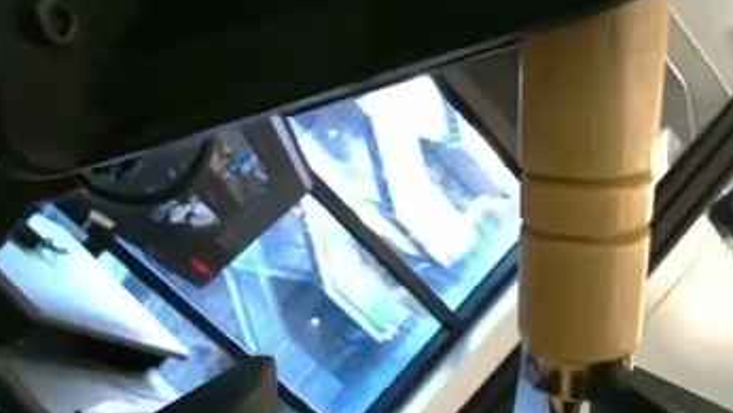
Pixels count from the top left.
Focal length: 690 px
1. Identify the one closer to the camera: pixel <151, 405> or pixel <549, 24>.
pixel <549, 24>
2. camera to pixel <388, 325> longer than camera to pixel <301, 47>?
Yes
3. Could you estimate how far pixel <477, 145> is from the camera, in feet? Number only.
11.8
